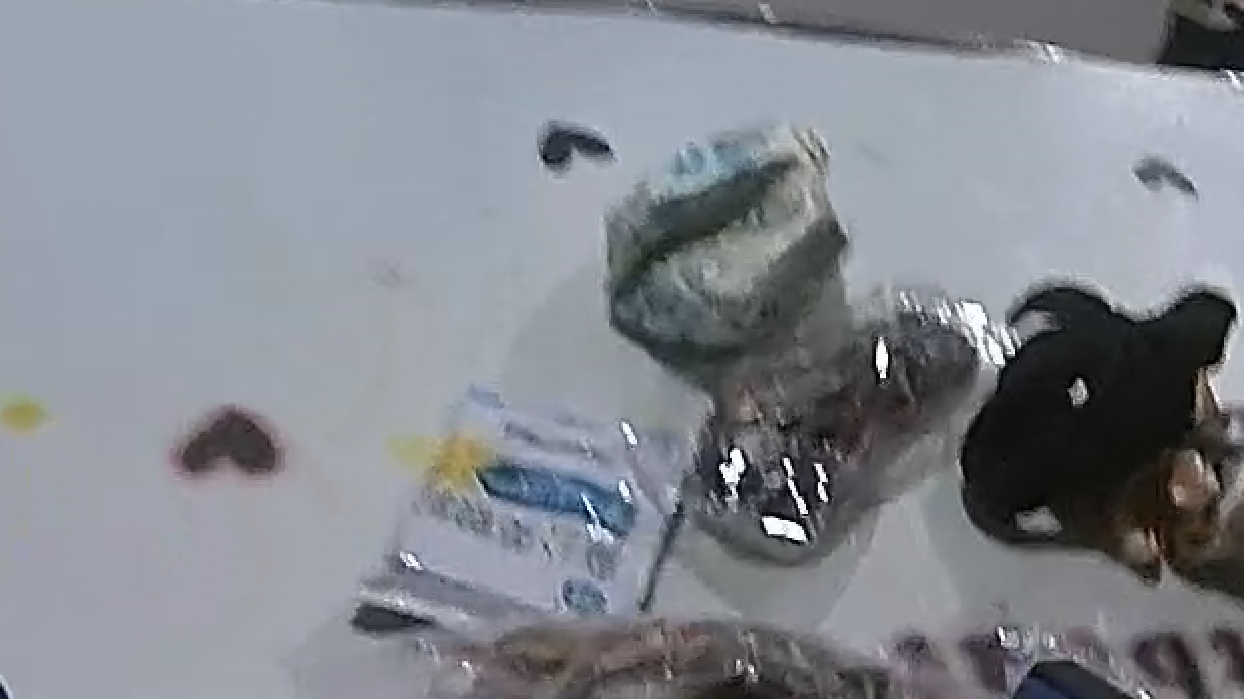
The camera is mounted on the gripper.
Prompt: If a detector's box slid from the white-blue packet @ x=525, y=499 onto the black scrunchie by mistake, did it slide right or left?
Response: right

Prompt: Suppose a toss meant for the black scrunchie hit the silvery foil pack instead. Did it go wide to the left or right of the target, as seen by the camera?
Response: left

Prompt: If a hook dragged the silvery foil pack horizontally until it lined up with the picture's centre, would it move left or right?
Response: left

